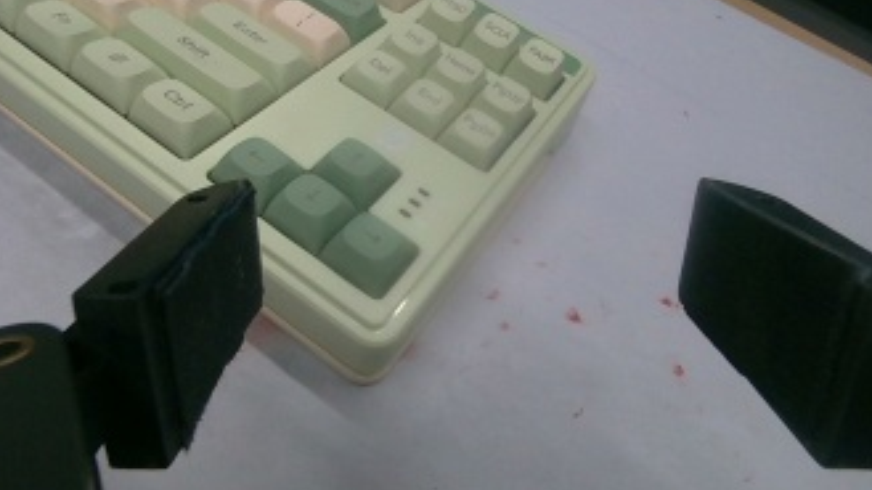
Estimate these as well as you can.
For the Ctrl key located at (176, 115) versus the keyboard, closer to the camera is the Ctrl key.
